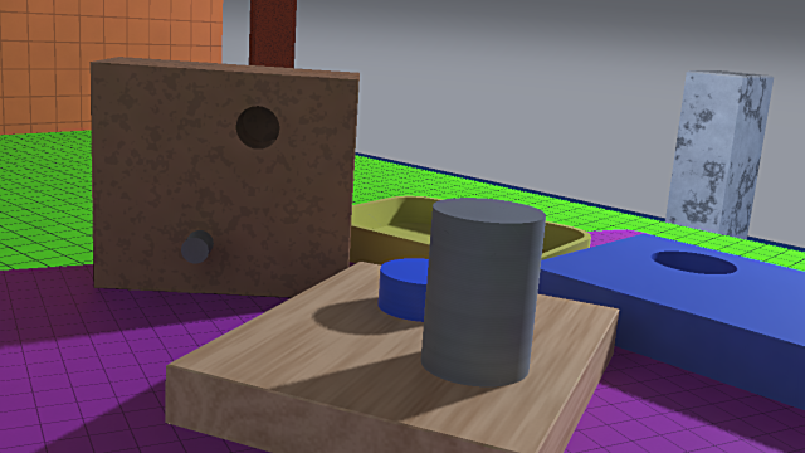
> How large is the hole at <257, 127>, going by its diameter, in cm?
1.7 cm
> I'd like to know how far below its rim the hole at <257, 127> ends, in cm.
2.2 cm
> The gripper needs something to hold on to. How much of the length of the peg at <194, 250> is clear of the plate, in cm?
1.2 cm
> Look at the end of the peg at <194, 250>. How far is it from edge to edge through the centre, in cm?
1.0 cm
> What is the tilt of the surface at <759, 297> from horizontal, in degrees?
0 degrees
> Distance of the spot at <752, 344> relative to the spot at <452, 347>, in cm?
11.6 cm
